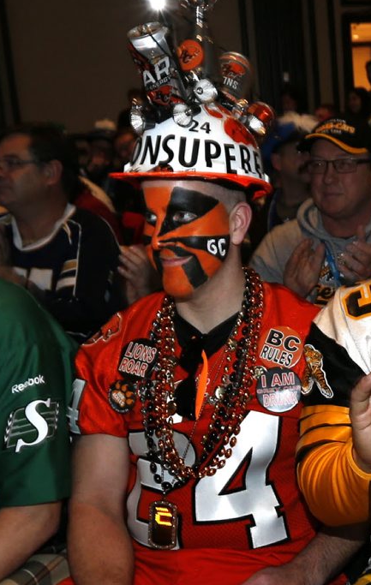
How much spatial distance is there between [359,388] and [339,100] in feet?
35.0

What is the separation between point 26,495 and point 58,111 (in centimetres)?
945

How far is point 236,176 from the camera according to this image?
92.9 inches

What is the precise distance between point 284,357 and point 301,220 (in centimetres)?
184

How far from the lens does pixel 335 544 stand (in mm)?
2244

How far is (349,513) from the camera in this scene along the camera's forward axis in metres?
1.85

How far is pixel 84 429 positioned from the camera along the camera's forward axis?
2.40 metres

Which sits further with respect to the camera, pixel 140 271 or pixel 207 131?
pixel 140 271

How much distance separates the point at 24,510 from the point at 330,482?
852 millimetres

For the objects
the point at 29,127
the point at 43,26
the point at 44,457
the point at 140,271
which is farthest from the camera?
the point at 43,26

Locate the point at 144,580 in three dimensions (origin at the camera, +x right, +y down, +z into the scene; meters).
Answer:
(-0.12, 0.81, 2.32)

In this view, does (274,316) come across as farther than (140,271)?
No

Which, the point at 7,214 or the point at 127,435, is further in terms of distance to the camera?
the point at 7,214

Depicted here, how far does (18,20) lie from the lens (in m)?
10.8

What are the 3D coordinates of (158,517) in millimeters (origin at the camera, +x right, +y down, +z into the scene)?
(-78, 638, 2320)

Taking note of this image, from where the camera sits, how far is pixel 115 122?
36.6ft

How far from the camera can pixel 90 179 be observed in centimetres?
841

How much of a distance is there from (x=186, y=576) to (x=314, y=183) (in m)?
2.20

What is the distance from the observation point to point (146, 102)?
8.13 feet

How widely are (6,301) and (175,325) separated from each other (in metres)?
0.52

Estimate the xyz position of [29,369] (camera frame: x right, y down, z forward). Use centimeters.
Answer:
(-42, 21, 223)

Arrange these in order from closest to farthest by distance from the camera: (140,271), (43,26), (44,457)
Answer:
(44,457) < (140,271) < (43,26)

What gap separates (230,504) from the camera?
2.26 metres
